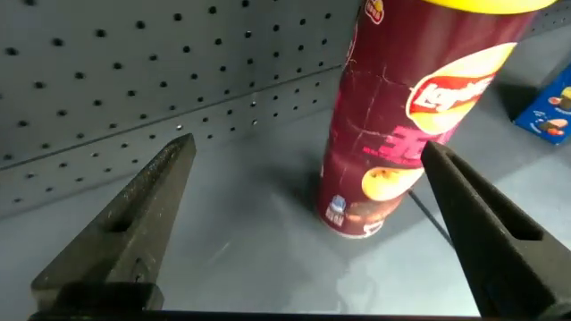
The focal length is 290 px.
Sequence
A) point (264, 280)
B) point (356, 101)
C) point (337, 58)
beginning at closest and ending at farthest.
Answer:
point (356, 101) < point (264, 280) < point (337, 58)

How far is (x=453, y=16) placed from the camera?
0.101 m

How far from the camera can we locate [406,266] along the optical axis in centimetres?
23.1

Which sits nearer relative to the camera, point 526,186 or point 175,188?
point 175,188

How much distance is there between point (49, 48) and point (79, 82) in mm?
25

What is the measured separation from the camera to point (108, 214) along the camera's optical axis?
0.266 ft

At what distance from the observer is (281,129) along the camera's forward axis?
11.94 inches

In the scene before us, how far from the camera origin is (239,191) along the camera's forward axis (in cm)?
25.8

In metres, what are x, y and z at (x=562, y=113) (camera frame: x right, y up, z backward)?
(0.278, 0.047, -0.294)

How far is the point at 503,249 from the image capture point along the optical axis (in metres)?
0.077

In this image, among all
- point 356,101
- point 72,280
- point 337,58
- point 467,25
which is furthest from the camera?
point 337,58

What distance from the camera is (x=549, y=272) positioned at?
0.223 feet

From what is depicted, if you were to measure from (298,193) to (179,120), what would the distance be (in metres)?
0.120

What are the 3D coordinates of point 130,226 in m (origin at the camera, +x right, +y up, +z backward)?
(-0.042, -0.018, -0.078)

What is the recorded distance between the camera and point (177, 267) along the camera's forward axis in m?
0.220

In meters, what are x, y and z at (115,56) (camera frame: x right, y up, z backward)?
(-0.106, 0.065, -0.182)

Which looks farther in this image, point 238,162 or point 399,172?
point 238,162

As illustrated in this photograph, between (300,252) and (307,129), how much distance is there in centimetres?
12.9

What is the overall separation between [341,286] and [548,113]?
0.281 metres

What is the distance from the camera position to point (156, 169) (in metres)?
0.099

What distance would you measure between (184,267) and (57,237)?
0.345 ft

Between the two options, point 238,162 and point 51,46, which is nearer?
point 51,46

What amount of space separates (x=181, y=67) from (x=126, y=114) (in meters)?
0.055
